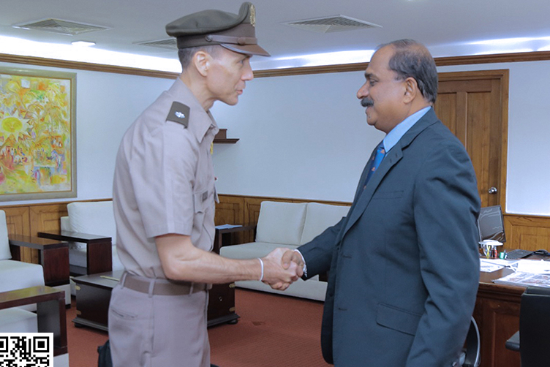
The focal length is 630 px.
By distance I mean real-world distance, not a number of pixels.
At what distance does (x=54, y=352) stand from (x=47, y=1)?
267cm

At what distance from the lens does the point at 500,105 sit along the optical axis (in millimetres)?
6572

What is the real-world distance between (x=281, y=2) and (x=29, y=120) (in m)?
3.47

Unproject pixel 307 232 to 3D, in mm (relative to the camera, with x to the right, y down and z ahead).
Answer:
(366, 546, 7038)

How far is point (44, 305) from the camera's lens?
160 inches

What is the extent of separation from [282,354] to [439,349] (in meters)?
3.27

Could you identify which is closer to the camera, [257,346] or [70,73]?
[257,346]

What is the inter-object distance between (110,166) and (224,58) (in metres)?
6.15

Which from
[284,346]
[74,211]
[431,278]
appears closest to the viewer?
[431,278]

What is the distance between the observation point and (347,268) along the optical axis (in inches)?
70.6

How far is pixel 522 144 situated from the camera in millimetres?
6430

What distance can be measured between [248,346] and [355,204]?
10.9 ft

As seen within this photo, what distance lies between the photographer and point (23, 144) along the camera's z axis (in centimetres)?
683

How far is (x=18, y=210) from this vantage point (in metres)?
6.79

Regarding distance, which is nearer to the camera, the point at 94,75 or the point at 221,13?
the point at 221,13

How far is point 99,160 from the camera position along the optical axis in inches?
299

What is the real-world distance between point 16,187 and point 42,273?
4.86 feet

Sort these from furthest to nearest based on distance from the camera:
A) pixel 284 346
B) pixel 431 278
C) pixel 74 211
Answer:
pixel 74 211 > pixel 284 346 > pixel 431 278

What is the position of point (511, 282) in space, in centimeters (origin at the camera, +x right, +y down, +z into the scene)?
(123, 52, 324)

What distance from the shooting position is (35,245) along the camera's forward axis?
580 cm

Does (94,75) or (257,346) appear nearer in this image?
(257,346)

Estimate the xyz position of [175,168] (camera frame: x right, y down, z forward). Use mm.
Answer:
(-257, -39, 1641)

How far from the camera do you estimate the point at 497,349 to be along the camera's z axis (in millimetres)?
3328
